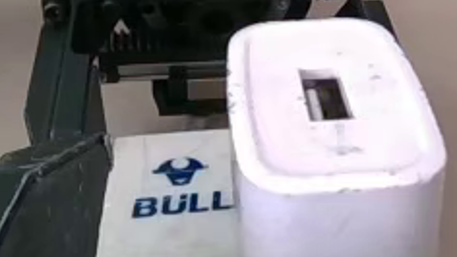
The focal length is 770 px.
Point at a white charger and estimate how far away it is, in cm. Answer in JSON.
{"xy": [339, 149], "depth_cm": 9.6}
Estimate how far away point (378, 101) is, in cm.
10.4
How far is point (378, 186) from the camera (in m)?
0.090
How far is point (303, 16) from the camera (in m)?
0.209
